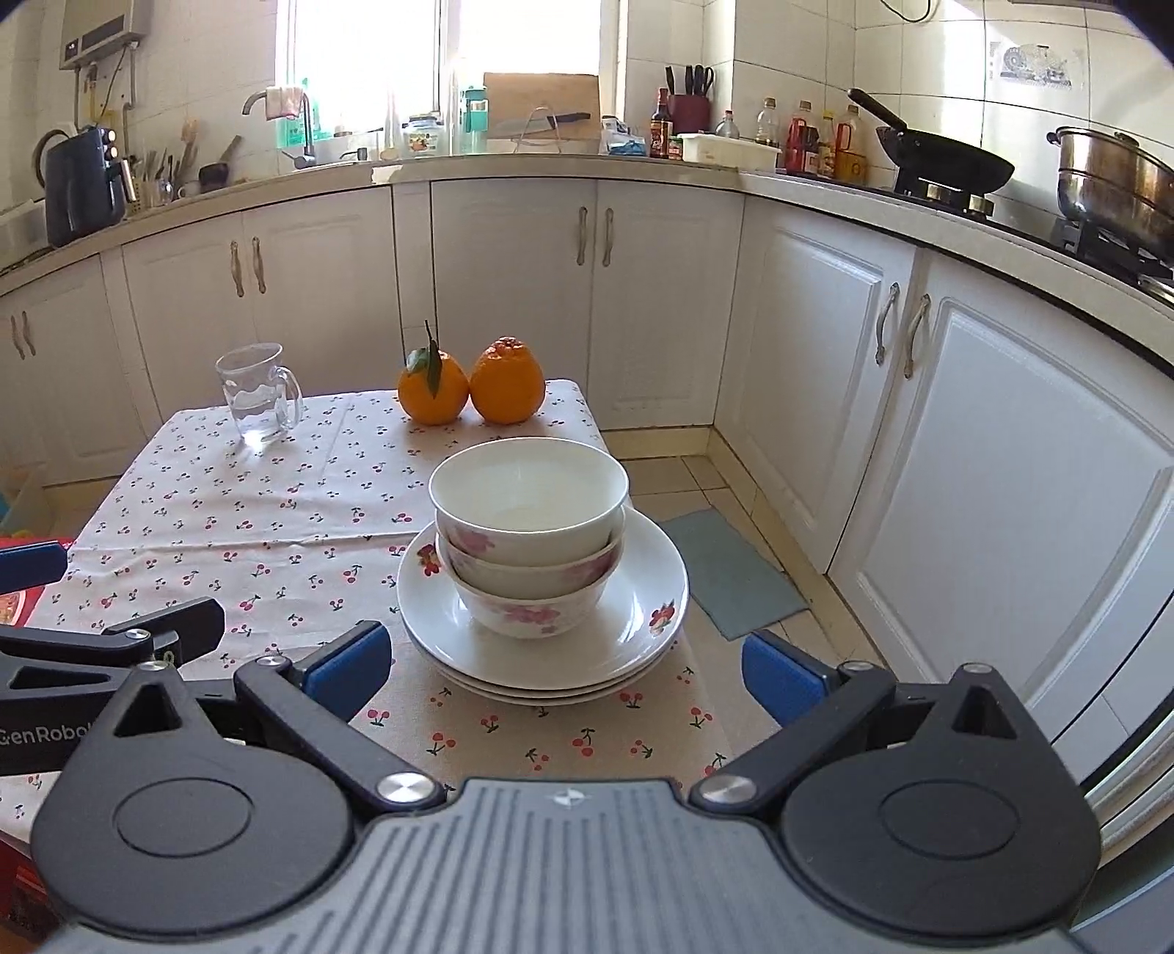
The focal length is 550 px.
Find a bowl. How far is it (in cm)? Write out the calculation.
Location: (515, 501)
Edges: (433, 502), (623, 502)
Span in the image = 623 - 433 = 190 px
True span ≈ 10.1 cm
Distance = focal length * true span / span in the image = 550 * 10.1 / 190 = 29.2 cm
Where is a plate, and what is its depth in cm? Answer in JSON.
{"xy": [637, 614], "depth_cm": 33.9}
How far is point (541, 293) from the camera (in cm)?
124.3
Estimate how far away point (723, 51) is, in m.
1.140
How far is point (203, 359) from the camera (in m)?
1.152
